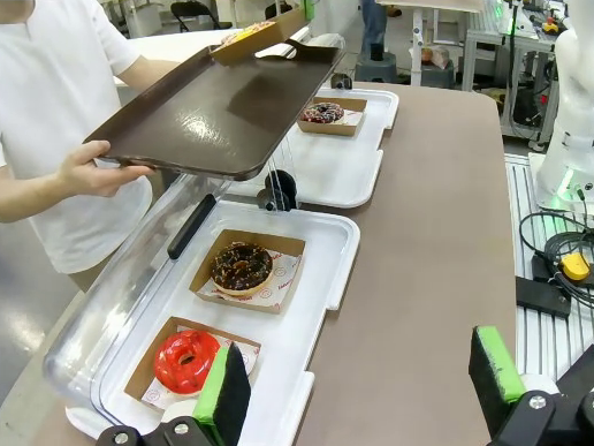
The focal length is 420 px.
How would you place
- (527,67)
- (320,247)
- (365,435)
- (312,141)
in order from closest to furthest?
(365,435) → (320,247) → (312,141) → (527,67)

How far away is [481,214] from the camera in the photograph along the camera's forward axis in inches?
28.62

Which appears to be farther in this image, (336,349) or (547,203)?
(547,203)

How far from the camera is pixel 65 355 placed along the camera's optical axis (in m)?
0.436

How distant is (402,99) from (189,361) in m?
0.884

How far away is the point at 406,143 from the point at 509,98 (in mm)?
1786

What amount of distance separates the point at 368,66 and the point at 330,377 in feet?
7.261

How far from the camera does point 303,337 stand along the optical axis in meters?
0.538

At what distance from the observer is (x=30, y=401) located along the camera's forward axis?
3.470 feet

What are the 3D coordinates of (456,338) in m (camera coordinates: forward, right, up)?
(0.538, 0.221, -0.161)

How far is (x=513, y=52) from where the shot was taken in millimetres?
1952

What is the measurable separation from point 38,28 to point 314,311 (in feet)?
2.063

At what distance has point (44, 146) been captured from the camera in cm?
60.2

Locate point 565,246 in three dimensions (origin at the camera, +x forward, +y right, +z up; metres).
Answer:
(0.764, 0.573, -0.048)

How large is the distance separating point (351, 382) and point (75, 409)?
35.5cm

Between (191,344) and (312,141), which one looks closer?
(191,344)

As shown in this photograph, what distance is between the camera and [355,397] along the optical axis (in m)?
0.480

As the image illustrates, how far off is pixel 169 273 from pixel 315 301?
227 mm

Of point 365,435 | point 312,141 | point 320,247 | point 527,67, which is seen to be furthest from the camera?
point 527,67

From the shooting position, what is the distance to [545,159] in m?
0.914

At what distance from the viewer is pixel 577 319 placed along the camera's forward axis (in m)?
0.651

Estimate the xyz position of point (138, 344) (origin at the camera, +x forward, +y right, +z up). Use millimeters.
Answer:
(526, -217, -164)
